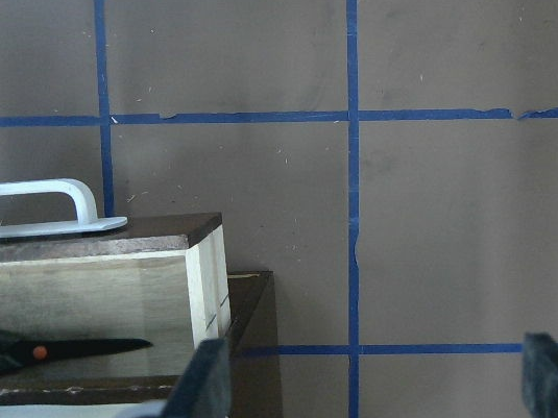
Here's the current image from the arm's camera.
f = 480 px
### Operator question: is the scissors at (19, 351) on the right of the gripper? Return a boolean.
false

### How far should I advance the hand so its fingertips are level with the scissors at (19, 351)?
18.1 cm

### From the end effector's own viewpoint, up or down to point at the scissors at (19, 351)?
down

